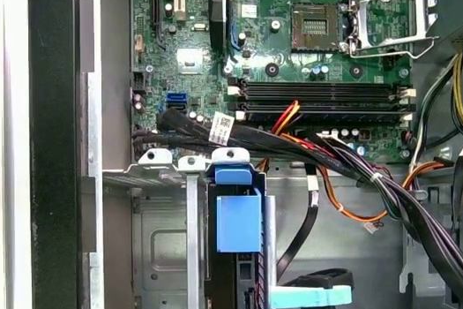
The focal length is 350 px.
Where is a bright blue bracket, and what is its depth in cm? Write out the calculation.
Location: (284, 297)
Edges: (269, 297), (351, 296)
Size in the image = sqrt((351 - 269)**2 + (297 - 296)**2) = 82 px
True size ~ 3.2 cm
Depth = focal length * true size / size in the image = 350 * 3.2 / 82 = 13.7 cm
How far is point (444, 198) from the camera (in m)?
0.261
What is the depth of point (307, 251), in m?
0.322
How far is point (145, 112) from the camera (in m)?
0.294
